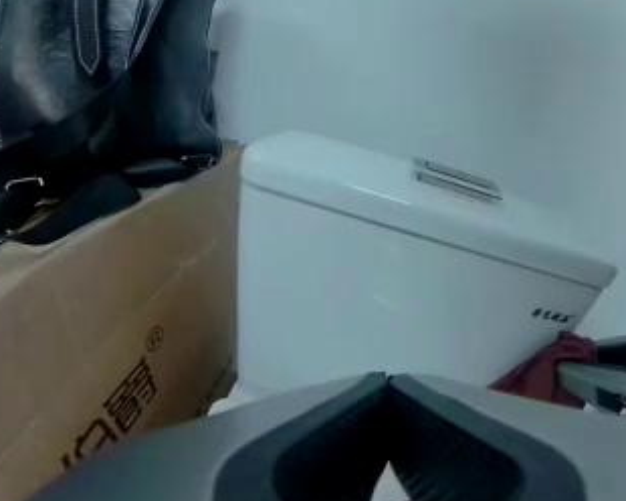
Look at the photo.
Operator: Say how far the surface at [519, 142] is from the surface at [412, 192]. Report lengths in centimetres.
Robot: About 25.2 centimetres.
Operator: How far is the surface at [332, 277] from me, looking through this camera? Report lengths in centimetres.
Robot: About 27.3 centimetres.
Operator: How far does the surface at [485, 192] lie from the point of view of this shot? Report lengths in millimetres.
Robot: About 239 millimetres.
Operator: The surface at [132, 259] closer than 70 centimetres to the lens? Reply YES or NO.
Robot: YES.
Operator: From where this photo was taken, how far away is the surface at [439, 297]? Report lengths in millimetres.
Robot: About 249 millimetres.
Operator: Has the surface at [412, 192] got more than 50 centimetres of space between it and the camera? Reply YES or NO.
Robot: NO.
